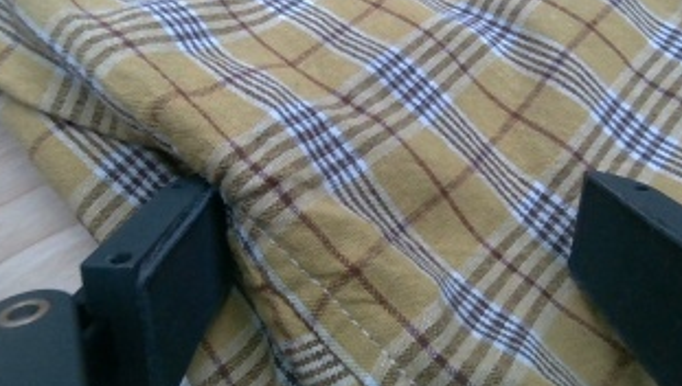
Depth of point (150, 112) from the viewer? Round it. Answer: The camera is 9 cm from point (150, 112).
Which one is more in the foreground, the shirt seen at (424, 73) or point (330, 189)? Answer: Point (330, 189) is closer.
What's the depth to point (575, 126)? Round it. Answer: Close to 11 cm.
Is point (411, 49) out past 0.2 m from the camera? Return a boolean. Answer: false
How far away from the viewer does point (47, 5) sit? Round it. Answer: It's 10 cm away.
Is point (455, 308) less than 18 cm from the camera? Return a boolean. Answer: true
